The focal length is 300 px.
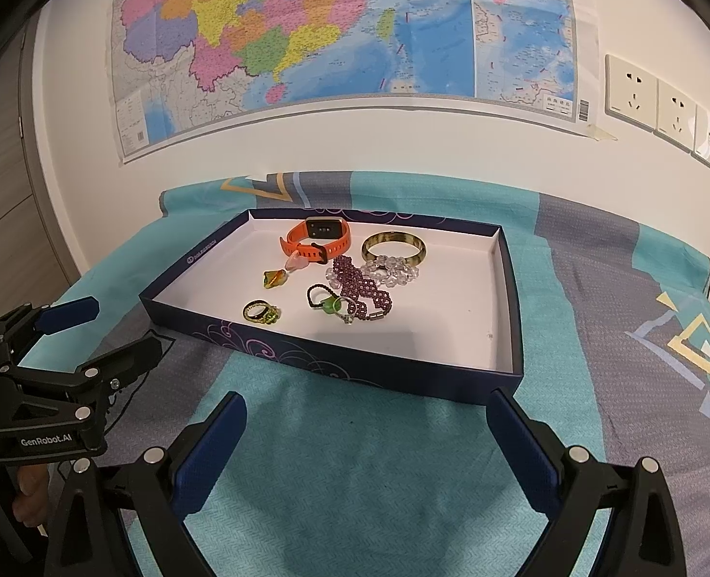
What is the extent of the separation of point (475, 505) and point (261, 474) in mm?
110

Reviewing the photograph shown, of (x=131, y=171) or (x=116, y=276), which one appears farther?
(x=131, y=171)

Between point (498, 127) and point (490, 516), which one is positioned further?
point (498, 127)

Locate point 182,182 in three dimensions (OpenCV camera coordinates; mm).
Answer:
(-359, -228, 514)

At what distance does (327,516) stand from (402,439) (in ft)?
0.186

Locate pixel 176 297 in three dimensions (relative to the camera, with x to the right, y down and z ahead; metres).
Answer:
(-0.174, 0.006, 0.252)

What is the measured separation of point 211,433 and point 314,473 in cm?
7.4

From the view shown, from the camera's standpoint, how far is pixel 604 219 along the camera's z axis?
28.4cm

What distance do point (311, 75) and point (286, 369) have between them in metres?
0.383

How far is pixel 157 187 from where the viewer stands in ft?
1.791

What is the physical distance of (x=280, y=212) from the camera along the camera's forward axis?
341mm

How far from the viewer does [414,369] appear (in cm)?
14.6

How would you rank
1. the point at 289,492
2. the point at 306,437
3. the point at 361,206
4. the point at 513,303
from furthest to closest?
1. the point at 361,206
2. the point at 513,303
3. the point at 306,437
4. the point at 289,492

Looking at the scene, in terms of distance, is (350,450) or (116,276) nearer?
(350,450)

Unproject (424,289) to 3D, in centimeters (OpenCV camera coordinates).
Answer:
(5.7, 0.0, 23.8)

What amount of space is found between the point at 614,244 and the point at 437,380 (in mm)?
363

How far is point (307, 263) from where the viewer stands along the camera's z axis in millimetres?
278

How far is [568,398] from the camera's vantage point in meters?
0.141

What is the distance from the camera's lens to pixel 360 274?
0.240 m

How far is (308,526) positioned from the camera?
104mm

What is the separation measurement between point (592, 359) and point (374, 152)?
35.3cm

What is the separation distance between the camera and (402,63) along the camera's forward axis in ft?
0.956

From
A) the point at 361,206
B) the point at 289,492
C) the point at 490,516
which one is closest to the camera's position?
the point at 490,516
